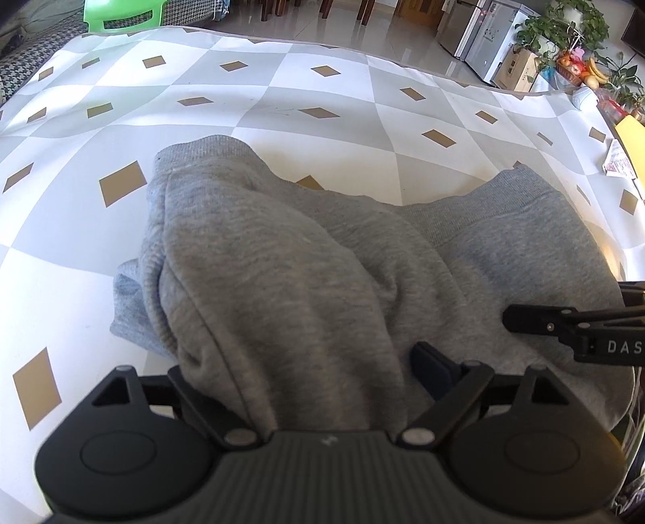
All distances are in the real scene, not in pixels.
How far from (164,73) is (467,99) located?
63.4 cm

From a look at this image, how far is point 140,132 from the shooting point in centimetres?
25.4

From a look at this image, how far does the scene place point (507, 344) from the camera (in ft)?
0.51

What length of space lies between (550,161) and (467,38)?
2.29 m

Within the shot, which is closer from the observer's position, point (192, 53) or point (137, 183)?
point (137, 183)

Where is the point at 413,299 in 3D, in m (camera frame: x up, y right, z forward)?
(-0.011, 0.043, 0.147)

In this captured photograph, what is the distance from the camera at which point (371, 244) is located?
6.18 inches

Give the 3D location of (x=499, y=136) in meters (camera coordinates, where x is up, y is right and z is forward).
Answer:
(0.269, 0.322, 0.457)

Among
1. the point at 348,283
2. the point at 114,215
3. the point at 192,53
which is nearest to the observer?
the point at 348,283

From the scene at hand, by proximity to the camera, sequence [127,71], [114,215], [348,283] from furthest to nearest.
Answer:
[127,71] > [114,215] > [348,283]

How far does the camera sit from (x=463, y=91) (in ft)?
1.85

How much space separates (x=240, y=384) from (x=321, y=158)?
0.24m

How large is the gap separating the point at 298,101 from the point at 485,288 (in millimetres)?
357

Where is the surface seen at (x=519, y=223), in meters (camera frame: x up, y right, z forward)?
(0.040, 0.138, 0.185)

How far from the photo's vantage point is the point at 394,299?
14.5 centimetres

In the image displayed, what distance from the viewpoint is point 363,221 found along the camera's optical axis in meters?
0.17

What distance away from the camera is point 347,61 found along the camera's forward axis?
50.3 cm

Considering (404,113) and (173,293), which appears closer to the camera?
(173,293)

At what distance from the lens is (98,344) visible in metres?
0.15

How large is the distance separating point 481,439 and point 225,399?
6.4 centimetres

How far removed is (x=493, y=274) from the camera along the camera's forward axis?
0.18 m

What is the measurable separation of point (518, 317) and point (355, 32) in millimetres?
2411
